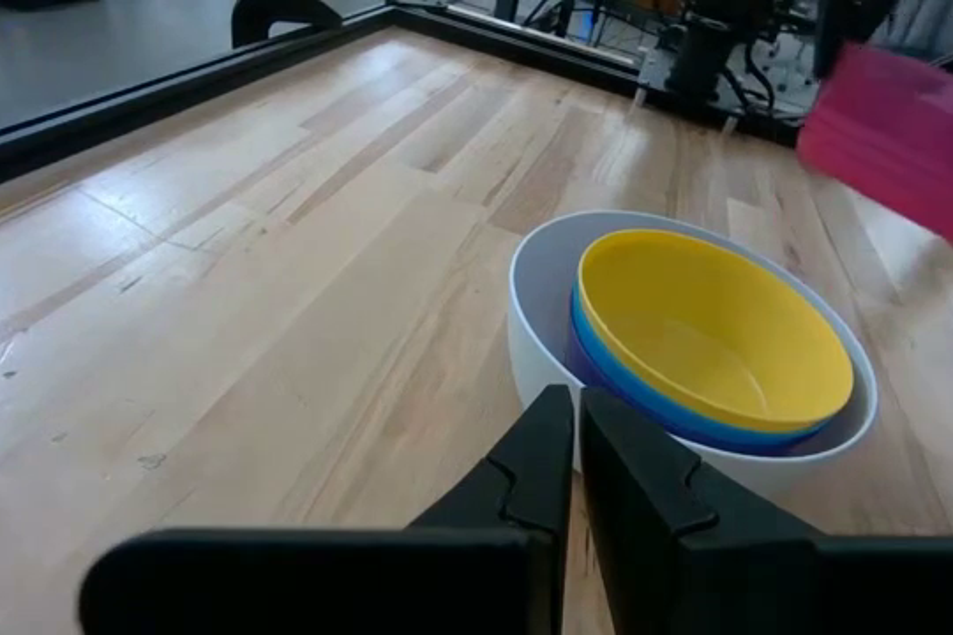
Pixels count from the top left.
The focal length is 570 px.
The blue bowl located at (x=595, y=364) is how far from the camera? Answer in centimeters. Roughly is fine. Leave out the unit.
21
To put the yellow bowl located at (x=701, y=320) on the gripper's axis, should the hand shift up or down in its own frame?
down
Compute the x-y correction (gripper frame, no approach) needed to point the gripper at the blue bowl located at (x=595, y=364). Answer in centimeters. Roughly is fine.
right 1; down 3
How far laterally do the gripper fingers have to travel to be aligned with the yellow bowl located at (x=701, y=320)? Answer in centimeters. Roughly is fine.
right 8
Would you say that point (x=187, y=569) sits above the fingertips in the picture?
no
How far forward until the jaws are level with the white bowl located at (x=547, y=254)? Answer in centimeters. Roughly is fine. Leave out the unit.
17
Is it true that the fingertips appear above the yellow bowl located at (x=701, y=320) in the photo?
no
